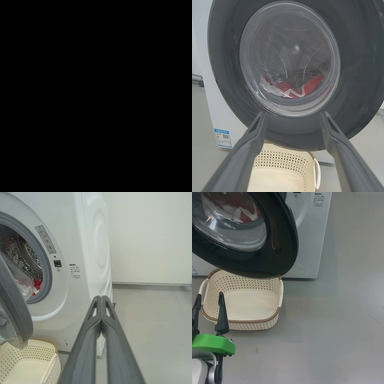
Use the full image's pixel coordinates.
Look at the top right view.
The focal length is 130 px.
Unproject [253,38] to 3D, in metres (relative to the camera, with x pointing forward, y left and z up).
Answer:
(0.415, 0.105, 0.176)

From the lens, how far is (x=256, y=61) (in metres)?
0.454

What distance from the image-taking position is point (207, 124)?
786 millimetres

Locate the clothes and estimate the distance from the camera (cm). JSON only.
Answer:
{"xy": [309, 85], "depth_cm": 46.2}

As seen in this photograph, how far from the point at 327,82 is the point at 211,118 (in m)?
0.483

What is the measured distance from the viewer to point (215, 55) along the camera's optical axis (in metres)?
0.392

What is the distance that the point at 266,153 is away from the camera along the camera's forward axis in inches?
21.08

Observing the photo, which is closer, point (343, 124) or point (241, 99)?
point (343, 124)

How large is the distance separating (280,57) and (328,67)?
0.546ft

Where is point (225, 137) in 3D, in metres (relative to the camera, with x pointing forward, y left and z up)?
(0.584, 0.275, -0.187)

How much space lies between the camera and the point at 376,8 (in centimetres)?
19.4

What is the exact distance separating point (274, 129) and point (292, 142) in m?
0.066

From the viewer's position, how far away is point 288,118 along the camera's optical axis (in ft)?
1.251

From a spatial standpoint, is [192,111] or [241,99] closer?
[241,99]

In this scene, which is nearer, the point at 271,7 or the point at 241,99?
the point at 271,7

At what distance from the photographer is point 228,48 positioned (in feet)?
1.302

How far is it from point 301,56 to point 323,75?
3.84 inches

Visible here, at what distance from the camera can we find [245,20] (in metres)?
0.375
